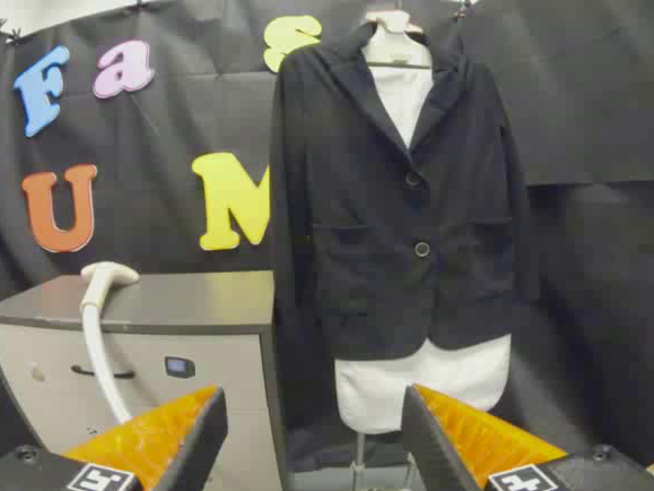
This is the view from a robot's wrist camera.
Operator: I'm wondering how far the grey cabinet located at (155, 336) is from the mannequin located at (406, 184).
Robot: 494 mm
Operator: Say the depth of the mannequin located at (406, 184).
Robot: 615 mm
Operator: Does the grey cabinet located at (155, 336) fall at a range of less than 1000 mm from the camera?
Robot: yes
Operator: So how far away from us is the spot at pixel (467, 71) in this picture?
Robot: 599 mm
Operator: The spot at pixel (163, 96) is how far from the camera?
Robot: 1011 mm
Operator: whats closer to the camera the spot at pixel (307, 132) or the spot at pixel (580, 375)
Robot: the spot at pixel (307, 132)
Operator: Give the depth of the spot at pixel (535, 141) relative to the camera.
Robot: 842 mm
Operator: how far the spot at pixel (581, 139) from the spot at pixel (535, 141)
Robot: 169 mm
